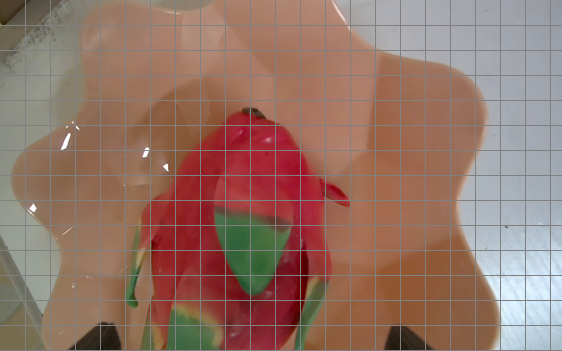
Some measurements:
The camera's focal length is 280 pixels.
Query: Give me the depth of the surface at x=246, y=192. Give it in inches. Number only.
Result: 3.8
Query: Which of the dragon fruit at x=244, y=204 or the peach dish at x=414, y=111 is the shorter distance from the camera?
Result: dragon fruit
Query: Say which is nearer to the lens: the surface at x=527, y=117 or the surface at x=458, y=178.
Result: surface at x=458, y=178
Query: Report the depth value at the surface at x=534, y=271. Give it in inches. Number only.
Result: 7.4
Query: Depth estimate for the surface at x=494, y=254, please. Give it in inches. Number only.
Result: 7.4
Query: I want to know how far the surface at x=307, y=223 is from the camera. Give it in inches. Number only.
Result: 4.4
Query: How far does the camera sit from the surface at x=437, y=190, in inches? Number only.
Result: 5.5
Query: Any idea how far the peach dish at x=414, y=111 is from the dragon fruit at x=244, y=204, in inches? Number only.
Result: 3.6
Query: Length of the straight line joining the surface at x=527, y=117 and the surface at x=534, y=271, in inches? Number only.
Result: 3.5
